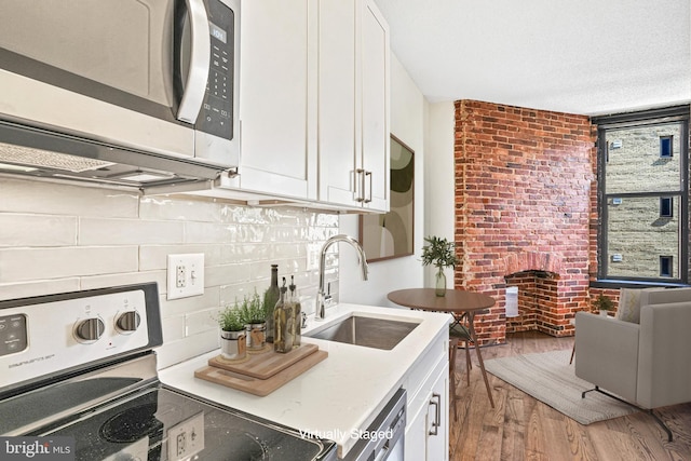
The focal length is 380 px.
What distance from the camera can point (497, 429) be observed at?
2451 mm

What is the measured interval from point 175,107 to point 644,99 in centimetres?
521

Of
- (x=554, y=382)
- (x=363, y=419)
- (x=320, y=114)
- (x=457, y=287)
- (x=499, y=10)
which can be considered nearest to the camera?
(x=363, y=419)

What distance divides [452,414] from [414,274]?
141 centimetres

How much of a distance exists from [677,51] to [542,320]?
3118 millimetres

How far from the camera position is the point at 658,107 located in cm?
443

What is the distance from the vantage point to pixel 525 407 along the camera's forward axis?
276 centimetres

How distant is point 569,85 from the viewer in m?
3.73

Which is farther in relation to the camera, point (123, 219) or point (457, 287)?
point (457, 287)

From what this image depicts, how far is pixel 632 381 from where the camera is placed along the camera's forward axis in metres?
2.46

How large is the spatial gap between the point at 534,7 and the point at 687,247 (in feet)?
12.3

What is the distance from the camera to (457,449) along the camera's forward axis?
222 cm

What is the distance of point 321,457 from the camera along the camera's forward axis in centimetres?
67

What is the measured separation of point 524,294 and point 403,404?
4403 mm

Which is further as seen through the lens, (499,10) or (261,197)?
(499,10)

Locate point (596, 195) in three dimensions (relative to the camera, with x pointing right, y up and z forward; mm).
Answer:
(3173, 437, 4754)

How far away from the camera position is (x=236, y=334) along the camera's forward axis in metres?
1.03

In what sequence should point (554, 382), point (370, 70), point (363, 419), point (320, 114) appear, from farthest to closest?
point (554, 382) > point (370, 70) > point (320, 114) > point (363, 419)

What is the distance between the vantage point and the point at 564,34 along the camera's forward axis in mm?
2771

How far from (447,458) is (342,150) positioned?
150 centimetres

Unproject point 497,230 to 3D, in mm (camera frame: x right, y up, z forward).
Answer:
(1722, 0, 4270)

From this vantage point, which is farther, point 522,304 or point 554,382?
point 522,304

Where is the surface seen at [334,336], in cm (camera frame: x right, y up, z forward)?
(-5, -47, 167)
